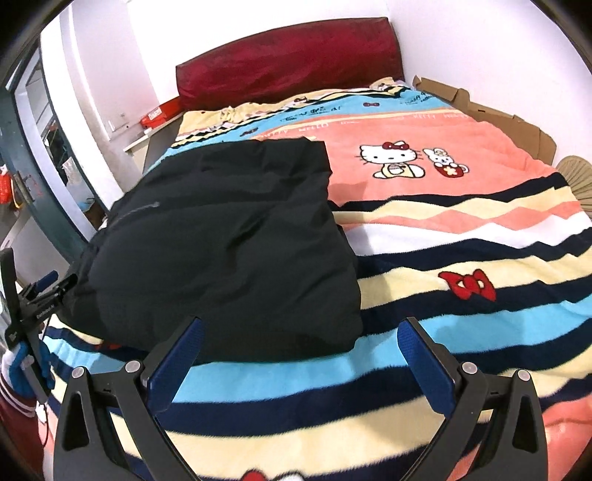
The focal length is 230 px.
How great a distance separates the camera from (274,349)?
6.93 inches

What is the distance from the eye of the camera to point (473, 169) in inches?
14.89

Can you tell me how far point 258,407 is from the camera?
0.602ft

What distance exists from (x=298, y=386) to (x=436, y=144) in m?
0.63

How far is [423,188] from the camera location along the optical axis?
37.2cm

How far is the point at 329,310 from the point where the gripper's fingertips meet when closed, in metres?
0.06

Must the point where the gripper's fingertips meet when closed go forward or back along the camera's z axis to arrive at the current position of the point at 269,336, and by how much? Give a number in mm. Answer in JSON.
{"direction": "forward", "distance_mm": 47}

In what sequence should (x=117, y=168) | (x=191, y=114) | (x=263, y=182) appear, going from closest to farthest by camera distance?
(x=263, y=182)
(x=117, y=168)
(x=191, y=114)

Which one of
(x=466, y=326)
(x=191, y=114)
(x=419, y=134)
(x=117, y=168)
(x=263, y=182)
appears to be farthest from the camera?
(x=191, y=114)

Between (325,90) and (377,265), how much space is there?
123.5 centimetres

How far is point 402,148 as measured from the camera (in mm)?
506

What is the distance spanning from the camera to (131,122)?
3.382 feet

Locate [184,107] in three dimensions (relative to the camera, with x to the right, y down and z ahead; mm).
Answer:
(-817, -1013, 1204)

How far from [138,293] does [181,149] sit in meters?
1.12

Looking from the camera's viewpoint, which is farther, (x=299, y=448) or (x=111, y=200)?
(x=111, y=200)

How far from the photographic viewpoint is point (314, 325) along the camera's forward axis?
17.8cm

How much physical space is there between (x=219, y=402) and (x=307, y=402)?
0.10 metres

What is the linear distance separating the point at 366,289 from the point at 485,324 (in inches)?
5.95

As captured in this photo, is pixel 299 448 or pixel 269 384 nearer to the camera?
pixel 299 448

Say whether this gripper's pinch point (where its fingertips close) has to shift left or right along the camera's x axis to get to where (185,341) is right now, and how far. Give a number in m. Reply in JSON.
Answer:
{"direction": "left", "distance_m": 0.051}

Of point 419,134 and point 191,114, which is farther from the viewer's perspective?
point 191,114

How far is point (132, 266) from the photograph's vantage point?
0.658ft

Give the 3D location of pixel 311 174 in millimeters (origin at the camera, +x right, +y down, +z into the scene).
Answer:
(15, -106, 301)

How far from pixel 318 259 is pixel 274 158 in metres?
0.17

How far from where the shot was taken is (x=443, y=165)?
41.7cm

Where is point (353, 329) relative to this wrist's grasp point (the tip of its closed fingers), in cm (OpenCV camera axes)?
(4.4, 3.0, 5.5)

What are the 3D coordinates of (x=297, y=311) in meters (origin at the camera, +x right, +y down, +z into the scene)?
(-0.003, 0.049, 0.183)
